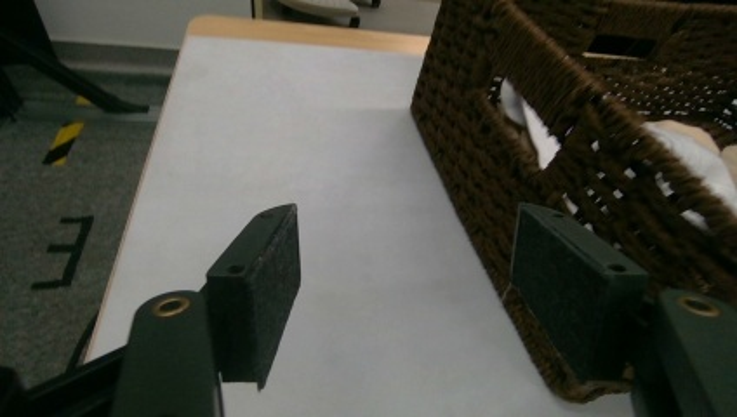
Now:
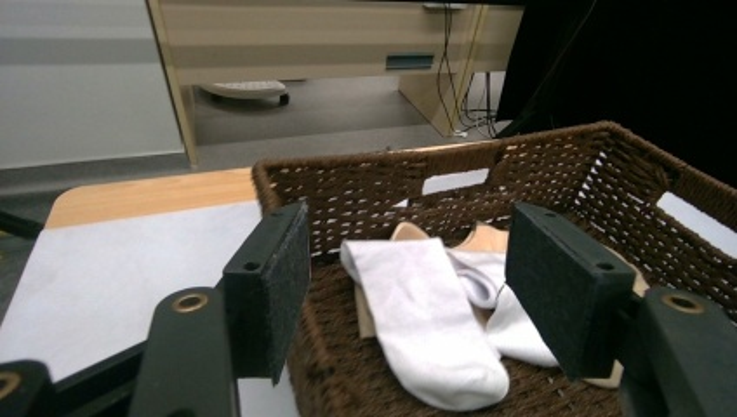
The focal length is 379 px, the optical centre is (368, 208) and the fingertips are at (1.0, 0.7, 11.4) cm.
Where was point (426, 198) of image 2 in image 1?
[587, 60]
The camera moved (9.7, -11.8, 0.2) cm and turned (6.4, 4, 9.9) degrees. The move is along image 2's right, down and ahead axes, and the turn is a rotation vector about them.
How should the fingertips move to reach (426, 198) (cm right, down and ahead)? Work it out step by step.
Same point in image 1: (587, 60)
Lens distortion: small
Corrected for the turn = (587, 60) rotated by (-6.4, -4, -9.9) degrees = (523, 81)
Parallax in y = 81 - 198 = -117 px
Pixels from centre = 81 - 208 = -127 px
Depth = (focal length * move down - pixels from centre * move ahead) / parallax = (379 * (-11.8) - (-127) * 0.2) / (-117) = (-4472.2 - (-25.4)) / (-117) = -4446.8 / (-117) = 38.0 cm
Right of the camera = (x - centre x) * depth / focal length = (426 - 368) * 38.0 / 379 = 5.8 cm
Down from the camera = (y - centre y) * depth / focal length = (198 - 208) * 38.0 / 379 = -1.0 cm
Offset = (right, down, depth) - fingertips = (5.8, -1.0, 38.0) - (1.0, 0.7, 11.4) = (4.8, -1.7, 26.6) cm
Between the fingers? no
